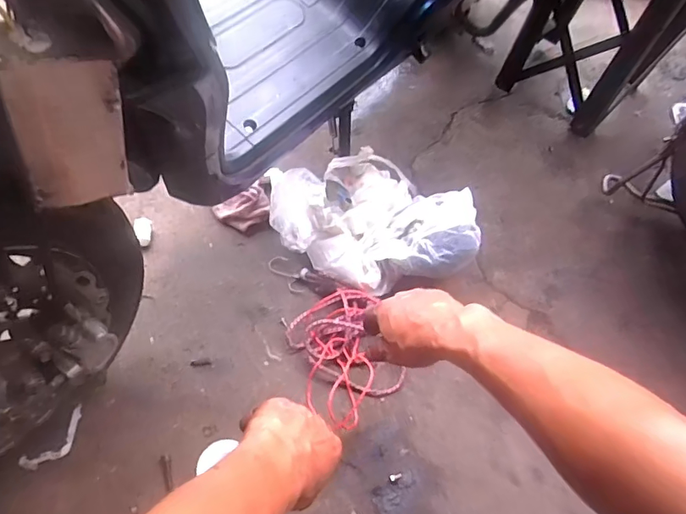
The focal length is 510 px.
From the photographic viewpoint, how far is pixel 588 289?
77.9 centimetres

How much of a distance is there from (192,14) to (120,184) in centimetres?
10.5

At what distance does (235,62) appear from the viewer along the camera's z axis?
0.596 meters

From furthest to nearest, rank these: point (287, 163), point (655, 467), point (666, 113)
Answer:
1. point (666, 113)
2. point (287, 163)
3. point (655, 467)

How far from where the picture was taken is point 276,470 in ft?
1.105

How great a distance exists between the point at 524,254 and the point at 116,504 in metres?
0.670

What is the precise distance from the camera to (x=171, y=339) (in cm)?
69.0

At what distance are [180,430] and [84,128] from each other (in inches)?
18.22

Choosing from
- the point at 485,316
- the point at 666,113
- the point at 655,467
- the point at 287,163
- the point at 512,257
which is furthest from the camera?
the point at 666,113

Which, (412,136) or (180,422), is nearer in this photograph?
(180,422)

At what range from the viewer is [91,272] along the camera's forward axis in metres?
0.484

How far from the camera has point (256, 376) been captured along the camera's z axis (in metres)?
0.667

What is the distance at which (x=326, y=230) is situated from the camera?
73.9cm

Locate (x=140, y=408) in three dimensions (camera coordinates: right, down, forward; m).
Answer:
(-0.254, 0.190, 0.630)

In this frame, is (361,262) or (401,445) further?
(361,262)

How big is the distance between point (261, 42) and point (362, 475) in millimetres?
541

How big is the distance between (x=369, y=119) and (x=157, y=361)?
0.596m

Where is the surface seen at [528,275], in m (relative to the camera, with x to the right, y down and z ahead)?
(0.292, 0.029, 0.800)

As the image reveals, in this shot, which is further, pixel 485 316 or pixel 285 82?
pixel 285 82

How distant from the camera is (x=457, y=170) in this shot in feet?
3.015

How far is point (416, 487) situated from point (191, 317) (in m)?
0.370

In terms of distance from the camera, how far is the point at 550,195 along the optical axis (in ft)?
2.907

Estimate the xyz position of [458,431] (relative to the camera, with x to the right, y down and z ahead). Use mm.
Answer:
(146, 220, 643)
